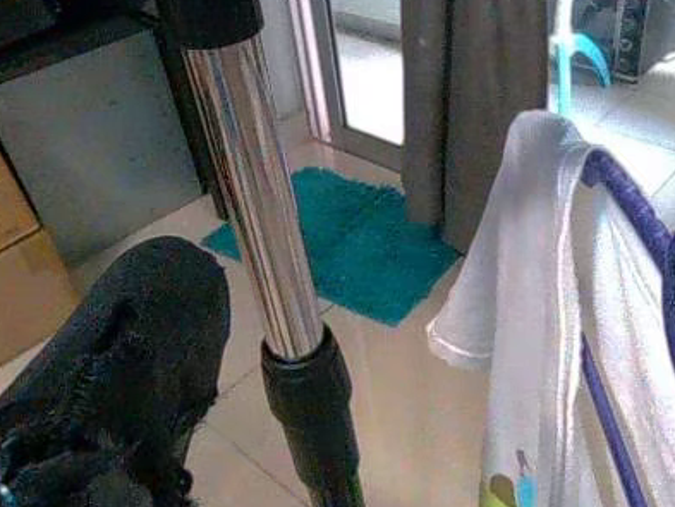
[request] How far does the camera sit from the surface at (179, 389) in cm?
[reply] 8 centimeters
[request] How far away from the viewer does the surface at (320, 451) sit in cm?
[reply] 29 centimeters
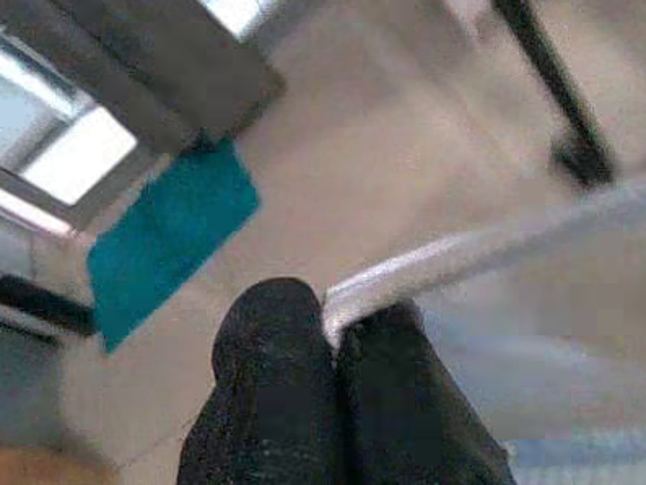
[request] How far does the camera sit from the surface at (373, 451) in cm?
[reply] 6 centimeters
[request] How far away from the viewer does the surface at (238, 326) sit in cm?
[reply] 8 centimeters
